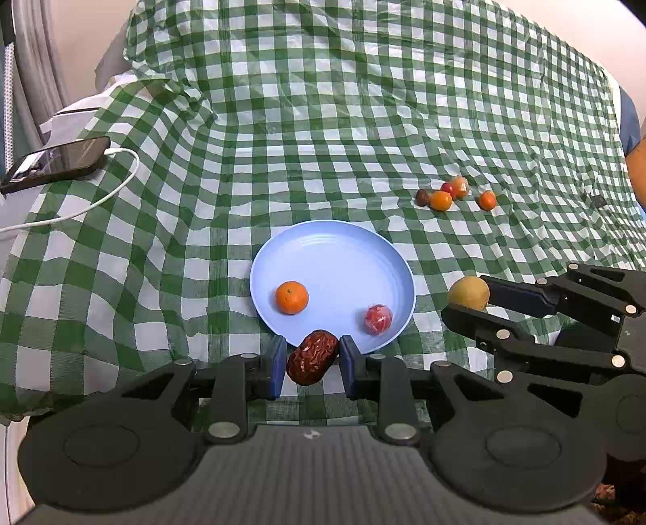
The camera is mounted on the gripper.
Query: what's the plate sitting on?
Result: a green and white checked cloth
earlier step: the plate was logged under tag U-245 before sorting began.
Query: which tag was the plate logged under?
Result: the plate was logged under tag U-245.
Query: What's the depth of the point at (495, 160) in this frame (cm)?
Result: It's roughly 61.3 centimeters from the lens.
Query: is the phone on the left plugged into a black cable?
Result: no, the cable coming out of the phone is white.
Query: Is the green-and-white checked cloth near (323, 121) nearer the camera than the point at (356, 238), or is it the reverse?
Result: Pretty sure it's the point at (356, 238).
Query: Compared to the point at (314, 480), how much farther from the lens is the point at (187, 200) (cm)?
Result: Estimated 36.8 centimeters.
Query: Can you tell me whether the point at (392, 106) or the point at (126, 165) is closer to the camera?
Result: The point at (126, 165) is closest.
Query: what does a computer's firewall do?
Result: filters network traffic to block unwanted connections
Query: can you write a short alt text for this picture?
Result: a black gripper reaches toward a round plate holding two small fruit-like items, with more scattered around it.
